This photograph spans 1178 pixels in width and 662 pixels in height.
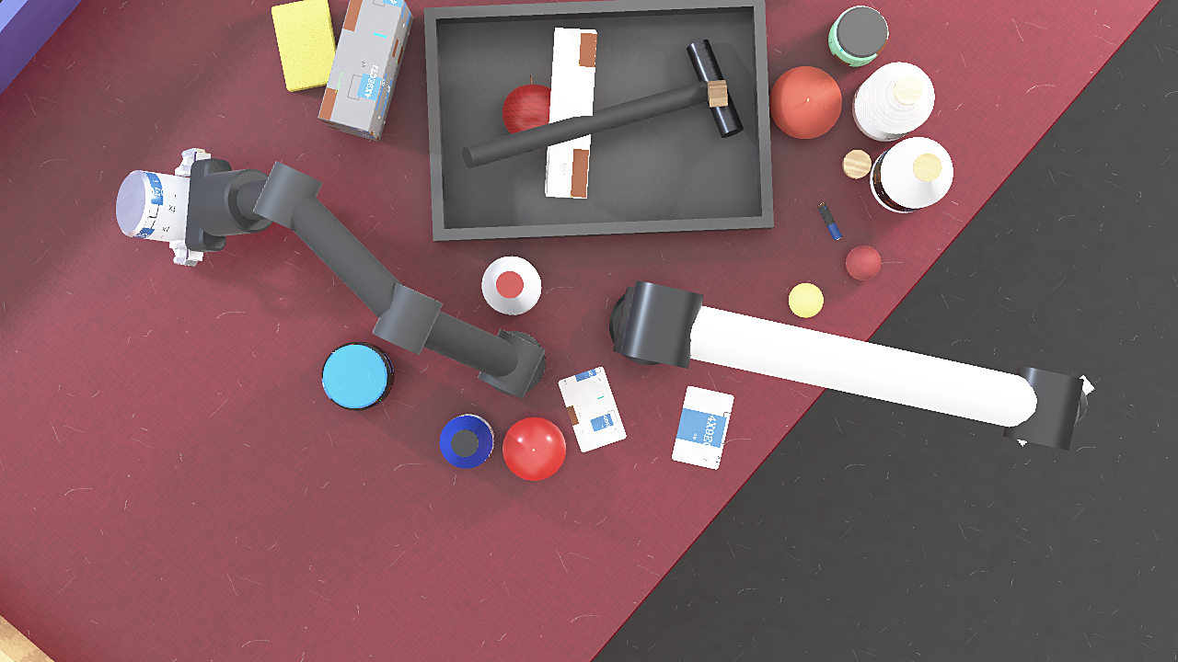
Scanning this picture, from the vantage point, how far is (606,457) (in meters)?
4.137

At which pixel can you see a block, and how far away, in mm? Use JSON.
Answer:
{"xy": [717, 94], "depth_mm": 4074}

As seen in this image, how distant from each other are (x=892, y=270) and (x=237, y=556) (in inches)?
31.90

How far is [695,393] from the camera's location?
4.137m

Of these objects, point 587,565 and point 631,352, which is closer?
point 631,352

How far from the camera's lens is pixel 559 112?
4.039 meters

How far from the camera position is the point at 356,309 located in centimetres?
413.8

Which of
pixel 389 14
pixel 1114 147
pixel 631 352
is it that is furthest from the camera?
pixel 1114 147

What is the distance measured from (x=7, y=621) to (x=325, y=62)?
730 mm

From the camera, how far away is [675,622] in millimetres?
4850

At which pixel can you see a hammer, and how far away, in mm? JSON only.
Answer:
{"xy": [617, 115], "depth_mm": 4051}

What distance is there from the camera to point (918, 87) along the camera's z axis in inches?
151.06

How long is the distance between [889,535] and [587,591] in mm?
819

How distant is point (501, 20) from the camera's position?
4121mm

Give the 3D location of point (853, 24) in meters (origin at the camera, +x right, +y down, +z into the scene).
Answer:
(0.292, -0.338, 4.021)

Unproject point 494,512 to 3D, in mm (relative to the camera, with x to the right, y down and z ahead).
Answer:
(-107, 206, 4137)

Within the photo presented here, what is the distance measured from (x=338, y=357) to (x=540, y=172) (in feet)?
1.062

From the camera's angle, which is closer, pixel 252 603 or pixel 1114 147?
pixel 252 603

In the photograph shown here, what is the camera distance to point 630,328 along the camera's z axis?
11.620ft
